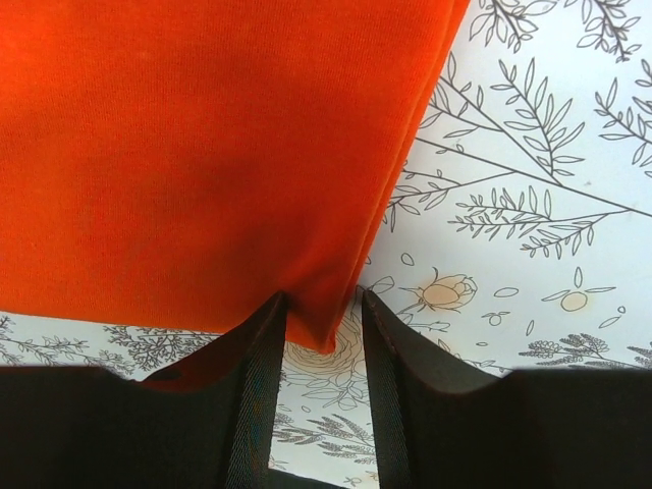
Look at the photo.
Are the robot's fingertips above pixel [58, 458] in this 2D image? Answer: Yes.
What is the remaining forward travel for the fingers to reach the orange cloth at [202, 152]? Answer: 1.6 centimeters.
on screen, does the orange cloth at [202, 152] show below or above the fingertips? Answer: Above.
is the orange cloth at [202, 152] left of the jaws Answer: Yes.
